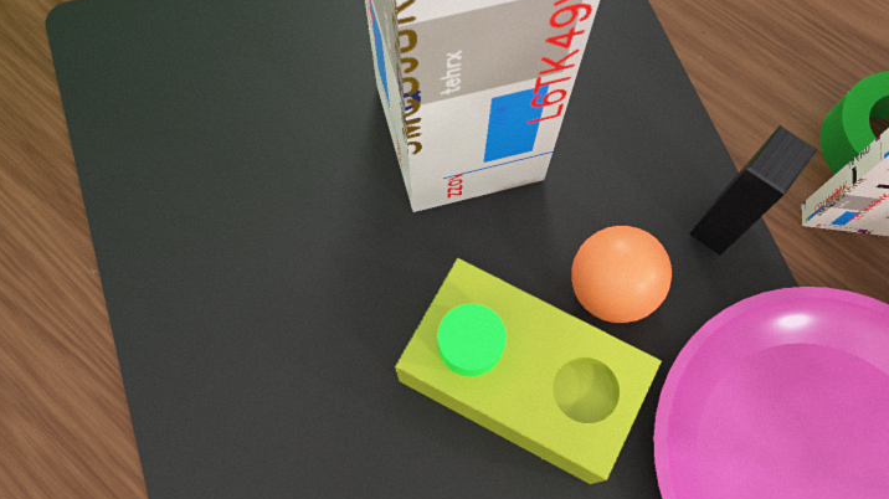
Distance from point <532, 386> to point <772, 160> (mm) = 121
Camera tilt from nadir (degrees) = 22
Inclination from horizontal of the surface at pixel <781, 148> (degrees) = 0
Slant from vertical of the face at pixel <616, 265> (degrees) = 69
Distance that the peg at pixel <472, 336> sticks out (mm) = 12
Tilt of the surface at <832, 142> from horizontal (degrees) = 90
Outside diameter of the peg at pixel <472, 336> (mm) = 25
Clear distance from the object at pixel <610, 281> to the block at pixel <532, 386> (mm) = 9
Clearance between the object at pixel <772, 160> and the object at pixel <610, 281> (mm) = 26
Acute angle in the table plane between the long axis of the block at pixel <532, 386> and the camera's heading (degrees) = 63
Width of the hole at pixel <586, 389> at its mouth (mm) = 25
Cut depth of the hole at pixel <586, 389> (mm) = 7
